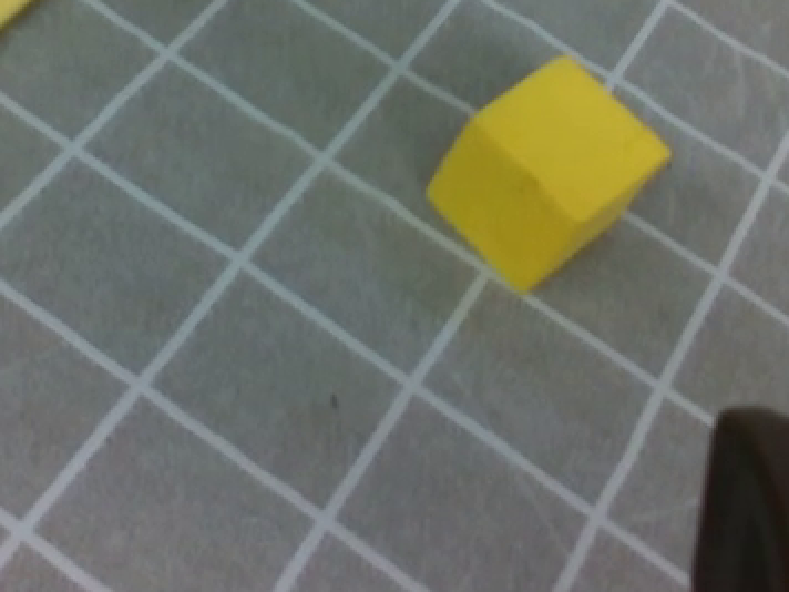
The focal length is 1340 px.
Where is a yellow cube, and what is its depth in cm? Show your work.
Location: (548, 174)
Endpoints: (468, 243), (614, 98)
Apparent span = √((614 - 468)² + (243 - 98)²) = 206 px
Real span ≈ 4.9 cm
Distance from the camera = focal length · real span / apparent span = 1340 · 4.9 / 206 = 31.9 cm
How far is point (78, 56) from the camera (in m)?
0.34
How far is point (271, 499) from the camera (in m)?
0.28
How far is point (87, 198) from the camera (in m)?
0.31
